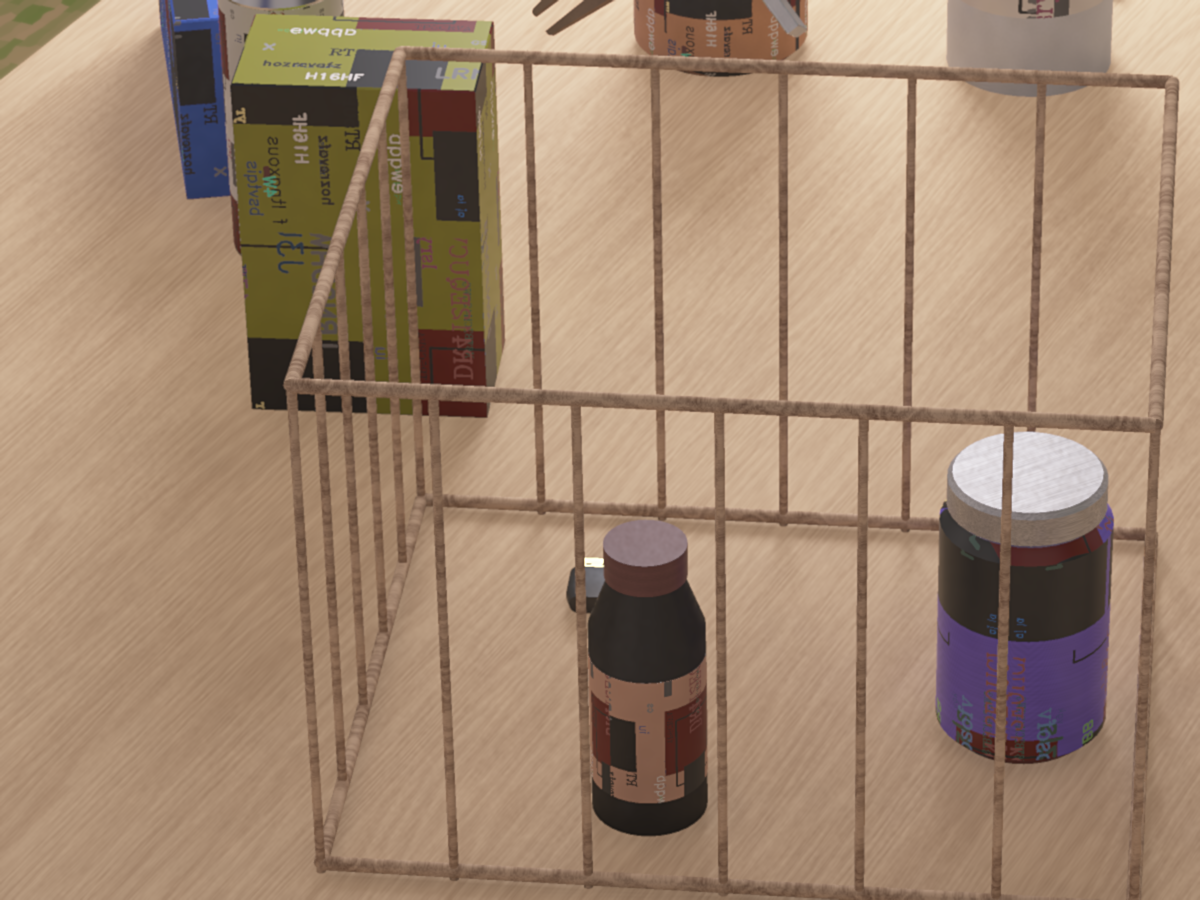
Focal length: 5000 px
Which of these two is further from the camera: the spot at <127, 375>, the jar at <1040, 598>?
Answer:
the spot at <127, 375>
Can you tell me whether the spot at <1086, 679> or the spot at <1078, 56> is closer to the camera?
Answer:
the spot at <1086, 679>
What's the spatial distance between the box at <304, 181> and the bottle at <647, 685> (feet)?
Answer:
approximately 1.1 feet
How much farther into the scene does the spot at <167, 88> lie than the box at <304, 181> (feet)?
Answer:
approximately 1.0 feet
